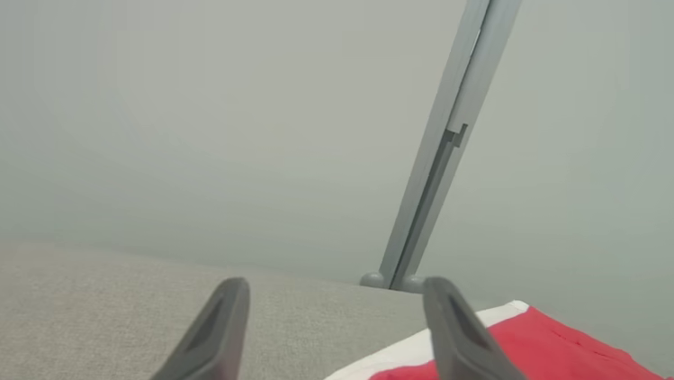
The grey metal post at 450,122 and the point at 109,289 are fifty-one centimetres apart.
The point at 252,25 and the point at 550,375 are fifty centimetres apart.
The point at 148,105 and the point at 561,109 are fifty-eight centimetres apart.
The point at 512,38 and the point at 114,139 are fifty-five centimetres apart.
Out of the point at 550,375 and the point at 561,109, the one further from the camera is the point at 561,109.
The depth of the grey metal post at 450,122 is sixty-seven centimetres.
